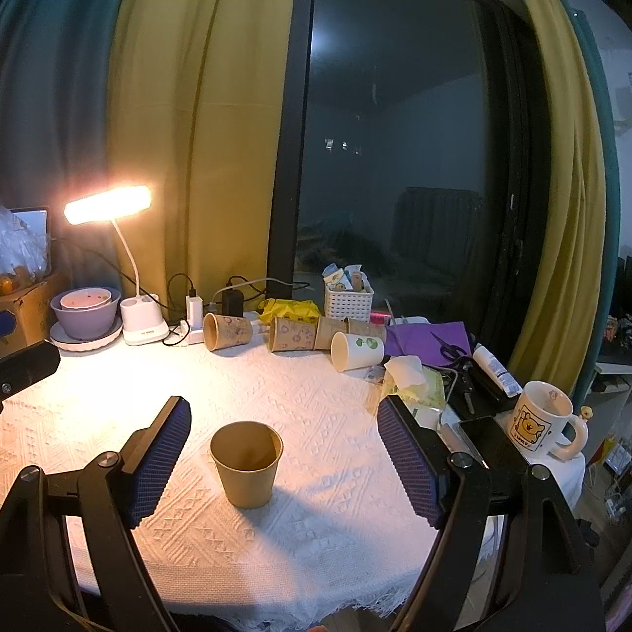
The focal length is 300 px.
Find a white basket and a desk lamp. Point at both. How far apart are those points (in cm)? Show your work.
White basket: pixel (341, 306), depth ~ 62.2 cm
Desk lamp: pixel (141, 312), depth ~ 59.5 cm
Offset across the image ~ 42.8 cm
Depth offset = 62.2 - 59.5 = 2.7 cm
Total distance = sqrt(offset across the image**2 + depth offset**2) = sqrt(42.8**2 + 2.7**2) = 42.9 cm
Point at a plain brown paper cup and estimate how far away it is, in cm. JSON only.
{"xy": [246, 450], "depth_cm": 29.4}
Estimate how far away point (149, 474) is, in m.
0.072
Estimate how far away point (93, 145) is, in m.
0.439
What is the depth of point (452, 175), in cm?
81.2
